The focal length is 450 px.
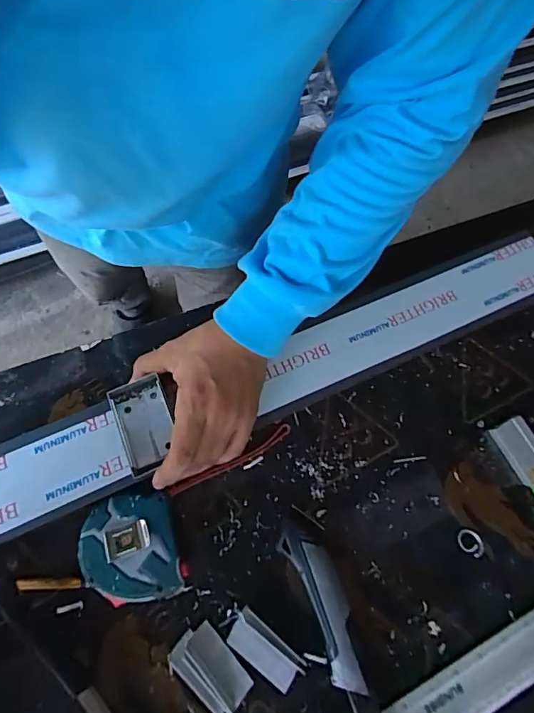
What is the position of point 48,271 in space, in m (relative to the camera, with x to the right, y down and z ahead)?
(-0.654, -0.262, 1.268)

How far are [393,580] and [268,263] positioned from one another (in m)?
0.301

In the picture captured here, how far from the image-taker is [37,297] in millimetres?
1250

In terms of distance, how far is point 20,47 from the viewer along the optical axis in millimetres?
199

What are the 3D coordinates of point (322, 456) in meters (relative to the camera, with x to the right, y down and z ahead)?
(0.050, 0.090, 0.473)

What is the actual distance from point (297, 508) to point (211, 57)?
381 millimetres

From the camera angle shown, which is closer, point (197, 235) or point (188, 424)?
point (188, 424)

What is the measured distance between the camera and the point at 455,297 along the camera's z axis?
0.485 metres

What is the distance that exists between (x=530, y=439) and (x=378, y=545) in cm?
18.5

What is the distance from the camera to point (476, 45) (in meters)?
0.248

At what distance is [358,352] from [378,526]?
0.159 metres

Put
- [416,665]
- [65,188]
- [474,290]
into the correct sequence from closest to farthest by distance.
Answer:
[65,188] < [416,665] < [474,290]

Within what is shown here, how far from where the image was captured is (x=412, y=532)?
464 millimetres

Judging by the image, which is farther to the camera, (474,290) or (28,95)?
(474,290)

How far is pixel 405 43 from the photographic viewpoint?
0.247 m

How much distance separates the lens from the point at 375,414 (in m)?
0.489

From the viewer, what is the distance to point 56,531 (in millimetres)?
428

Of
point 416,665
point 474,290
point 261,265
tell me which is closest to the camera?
point 261,265

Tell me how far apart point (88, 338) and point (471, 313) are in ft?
3.400

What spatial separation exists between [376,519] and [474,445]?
0.415 ft

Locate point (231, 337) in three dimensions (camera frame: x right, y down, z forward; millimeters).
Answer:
(-33, -21, 388)

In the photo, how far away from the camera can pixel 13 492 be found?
1.261 feet

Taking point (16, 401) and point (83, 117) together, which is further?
point (16, 401)
